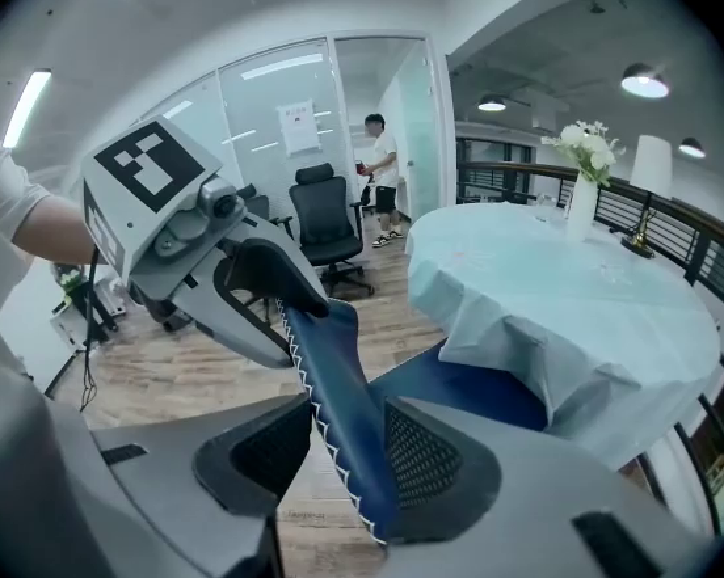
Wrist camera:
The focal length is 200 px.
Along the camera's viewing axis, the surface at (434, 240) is 1.5 ft out.
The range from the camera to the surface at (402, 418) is 0.3 ft.
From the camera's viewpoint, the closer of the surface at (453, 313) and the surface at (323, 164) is the surface at (453, 313).
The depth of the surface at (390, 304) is 4.9 ft.
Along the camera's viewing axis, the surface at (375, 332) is 4.2 ft out.
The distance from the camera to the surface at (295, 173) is 5.4 ft.
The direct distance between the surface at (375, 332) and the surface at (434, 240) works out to 3.0 ft.
